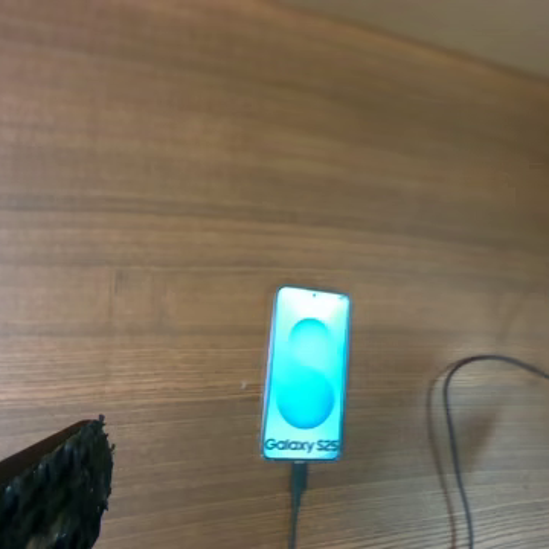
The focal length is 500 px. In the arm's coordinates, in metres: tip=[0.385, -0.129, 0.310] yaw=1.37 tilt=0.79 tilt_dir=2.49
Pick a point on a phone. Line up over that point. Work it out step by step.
Phone: pixel (310, 319)
Spot straight below the gripper: (179, 407)
Error right in the picture ≈ 0.104 m
Error up in the picture ≈ 0.076 m
Picture right, in the arm's axes = (cos(yaw), sin(yaw)) = (cos(1.37), sin(1.37)) = (0.199, 0.980)
Picture up, in the arm's axes = (-sin(yaw), cos(yaw)) = (-0.980, 0.199)
Move = error right × picture right + error up × picture up = 0.104 × (0.199, 0.980) + 0.076 × (-0.980, 0.199) = (-0.054, 0.117) m
New position = tip + move = (0.385, -0.129) + (-0.054, 0.117) = (0.331, -0.012) m
Distance to move = √((-0.054)² + 0.117²) = 0.129 m
Lined up before the move (within 0.02 m)? 0.129 ≥ 0.02, so no
